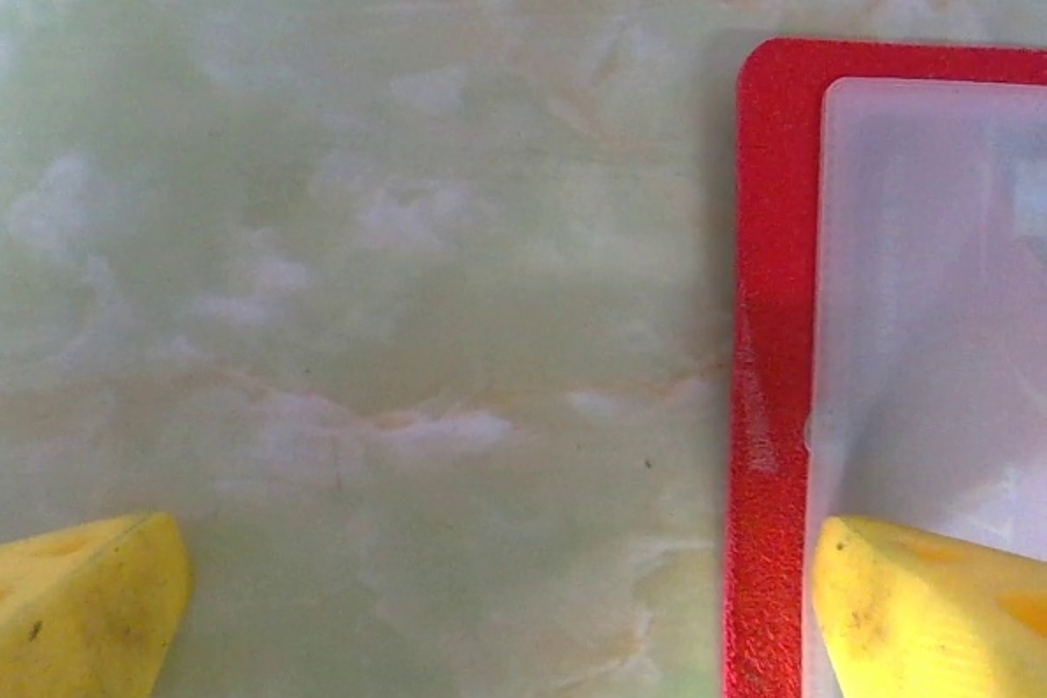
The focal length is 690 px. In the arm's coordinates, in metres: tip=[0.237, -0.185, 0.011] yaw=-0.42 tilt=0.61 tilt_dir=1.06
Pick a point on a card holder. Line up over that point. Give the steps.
Card holder: at (770, 364)
Where the gripper would land: (492, 506)
Gap right in the picture ≈ 0.039 m
Gap up in the picture ≈ 0.021 m
Picture right, in the arm's axes = (cos(yaw), sin(yaw)) = (cos(-0.42), sin(-0.42)) = (0.913, -0.408)
Picture up, in the arm's axes = (-sin(yaw), cos(yaw)) = (0.408, 0.913)
Move = gap right * picture right + gap up * picture up = 0.039 * (0.913, -0.408) + 0.021 * (0.408, 0.913) = (0.044, 0.003) m
New position = tip + move = (0.237, -0.185) + (0.044, 0.003) = (0.281, -0.182) m
Length of the move = sqrt(0.044^2 + 0.003^2) = 0.044 m
Lined up before moving (within 0.02 m)? 0.044 >= 0.02, so no
